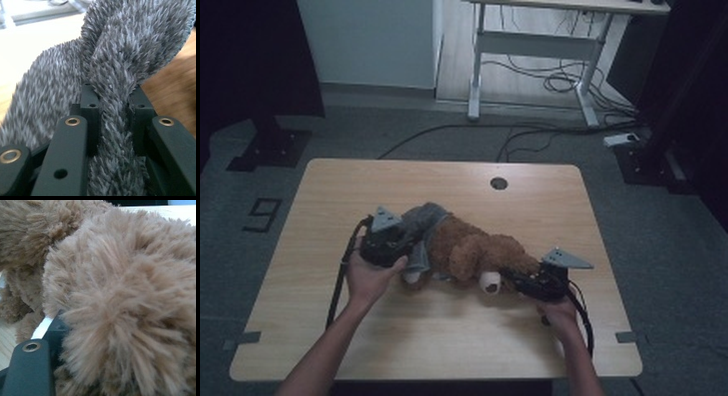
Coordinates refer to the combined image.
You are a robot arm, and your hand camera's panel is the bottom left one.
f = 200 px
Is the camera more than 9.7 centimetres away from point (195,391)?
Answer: no
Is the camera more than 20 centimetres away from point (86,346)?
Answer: no
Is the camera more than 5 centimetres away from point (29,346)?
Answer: yes
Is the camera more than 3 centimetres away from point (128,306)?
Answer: yes
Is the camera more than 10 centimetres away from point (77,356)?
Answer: no
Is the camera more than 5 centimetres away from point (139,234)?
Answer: yes
